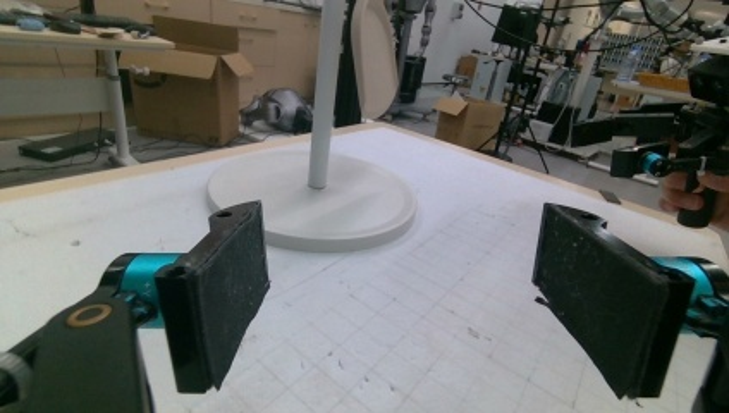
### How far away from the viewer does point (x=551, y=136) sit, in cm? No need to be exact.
338 cm

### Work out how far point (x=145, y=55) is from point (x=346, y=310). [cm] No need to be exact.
220 cm

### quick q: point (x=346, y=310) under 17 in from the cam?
yes

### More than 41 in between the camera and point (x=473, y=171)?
no

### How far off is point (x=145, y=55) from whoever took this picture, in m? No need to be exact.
1.93 m

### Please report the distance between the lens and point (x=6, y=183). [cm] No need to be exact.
156 cm

